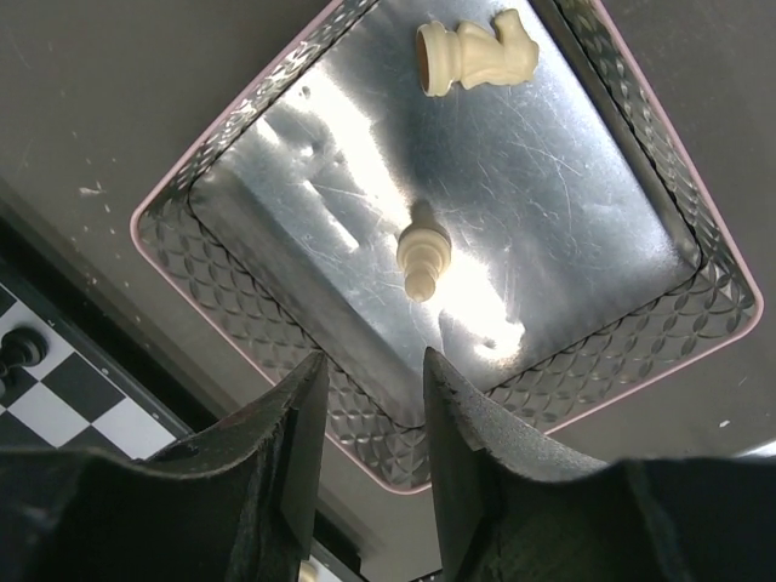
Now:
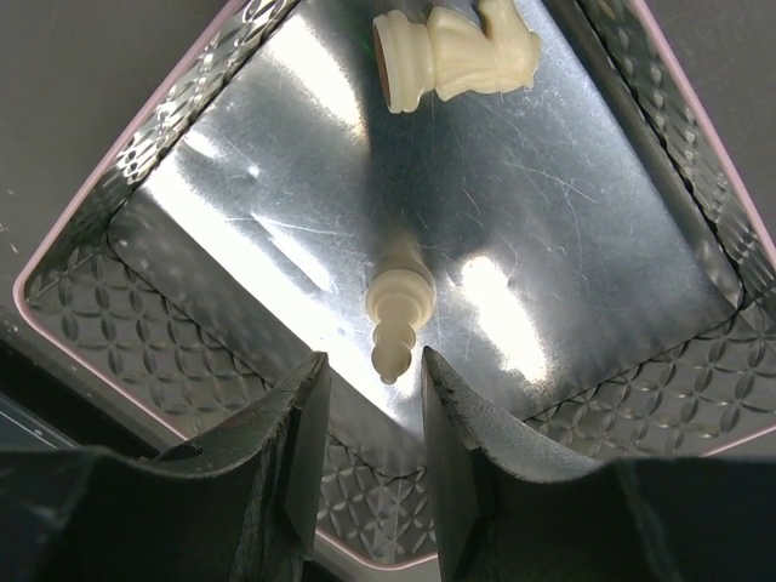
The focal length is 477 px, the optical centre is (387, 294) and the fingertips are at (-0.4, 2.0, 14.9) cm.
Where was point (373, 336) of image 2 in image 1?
[403, 276]
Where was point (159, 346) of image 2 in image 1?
[225, 286]
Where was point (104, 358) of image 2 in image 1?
[187, 285]
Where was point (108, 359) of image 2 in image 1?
[189, 287]
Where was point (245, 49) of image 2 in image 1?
[318, 49]
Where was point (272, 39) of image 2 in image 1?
[338, 43]
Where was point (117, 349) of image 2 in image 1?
[195, 282]
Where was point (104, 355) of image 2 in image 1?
[187, 284]
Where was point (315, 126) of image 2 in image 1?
[366, 110]
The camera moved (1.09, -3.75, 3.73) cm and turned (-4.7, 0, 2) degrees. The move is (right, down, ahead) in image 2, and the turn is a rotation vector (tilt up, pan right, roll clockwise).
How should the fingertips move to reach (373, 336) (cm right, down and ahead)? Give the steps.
Match in image 1: (403, 276)
Lens distortion: small
Corrected for the turn = (403, 276) rotated by (4.7, 0, -2) degrees = (402, 236)
Shift in y = 236 - 336 = -100 px
Pixels from centre = 236 - 294 = -58 px
Depth = (focal length · move down - pixels from centre · move ahead) / shift = (477 · (-3.75) - (-58) · 3.73) / (-100) = (-1788.75 - (-216.34)) / (-100) = -1572.41 / (-100) = 15.7 cm
Right of the camera = (x - centre x) · depth / focal length = (373 - 387) · 15.7 / 477 = -0.5 cm
Down from the camera = (y - centre y) · depth / focal length = (336 - 294) · 15.7 / 477 = 1.4 cm
From the fingertips = (right, down, depth) - fingertips = (-0.5, 1.4, 15.7) - (-0.4, 2.0, 14.9) = (-0.1, -0.6, 0.8) cm
Would the fingertips close on that exact spot? maybe
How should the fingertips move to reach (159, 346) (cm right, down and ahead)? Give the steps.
Match in image 1: (225, 286)
Lens distortion: small
Corrected for the turn = (225, 286) rotated by (4.7, 0, -2) degrees = (223, 252)
Shift in y = 252 - 346 = -94 px
Pixels from centre = 252 - 294 = -42 px
Depth = (focal length · move down - pixels from centre · move ahead) / shift = (477 · (-3.75) - (-42) · 3.73) / (-94) = (-1788.75 - (-156.66)) / (-94) = -1632.09 / (-94) = 17.4 cm
Right of the camera = (x - centre x) · depth / focal length = (159 - 387) · 17.4 / 477 = -8.3 cm
Down from the camera = (y - centre y) · depth / focal length = (346 - 294) · 17.4 / 477 = 1.9 cm
From the fingertips = (right, down, depth) - fingertips = (-8.3, 1.9, 17.4) - (-0.4, 2.0, 14.9) = (-7.9, -0.1, 2.5) cm
Would the fingertips close on that exact spot? no
